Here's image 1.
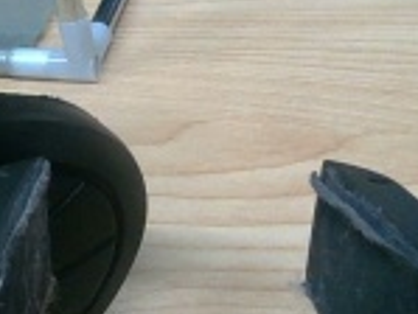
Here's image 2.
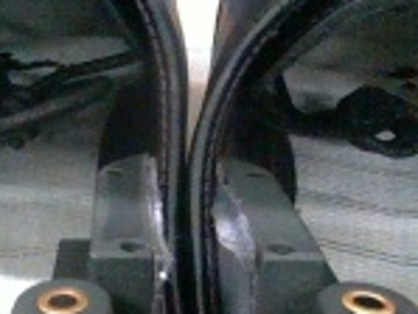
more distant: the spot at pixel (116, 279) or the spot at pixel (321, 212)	The spot at pixel (321, 212).
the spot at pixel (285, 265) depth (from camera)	8.0 cm.
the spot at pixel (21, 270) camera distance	21.2 cm.
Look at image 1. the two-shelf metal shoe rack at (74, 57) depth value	23.1 cm.
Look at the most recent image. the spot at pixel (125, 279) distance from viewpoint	7.9 cm.
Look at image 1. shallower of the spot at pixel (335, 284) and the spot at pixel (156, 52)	The spot at pixel (335, 284).
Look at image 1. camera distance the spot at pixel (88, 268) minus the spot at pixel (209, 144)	-8.4 cm.
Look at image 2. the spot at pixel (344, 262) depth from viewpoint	21.9 cm.
